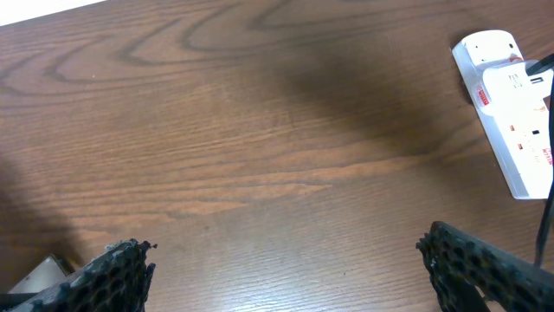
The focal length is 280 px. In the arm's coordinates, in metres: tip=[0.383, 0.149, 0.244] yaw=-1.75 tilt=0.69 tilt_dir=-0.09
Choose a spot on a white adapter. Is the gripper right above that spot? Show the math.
White adapter: at (508, 94)
Spot straight below the gripper: (291, 237)
Offset right in the picture: about 0.236 m
Offset up in the picture: about 0.149 m
Picture right, in the arm's axes = (cos(yaw), sin(yaw)) = (cos(-1.75), sin(-1.75)) = (-0.178, -0.984)
Picture up, in the arm's axes = (-sin(yaw), cos(yaw)) = (0.984, -0.178)
Move = offset right * picture right + offset up * picture up = 0.236 * (-0.178, -0.984) + 0.149 * (0.984, -0.178) = (0.105, -0.259) m
Goal = tip + move = (0.383, 0.149) + (0.105, -0.259) = (0.488, -0.110) m
Distance to move = sqrt(0.105^2 + (-0.259)^2) = 0.279 m
Lined up (within 0.02 m)? 0.279 >= 0.02, so no
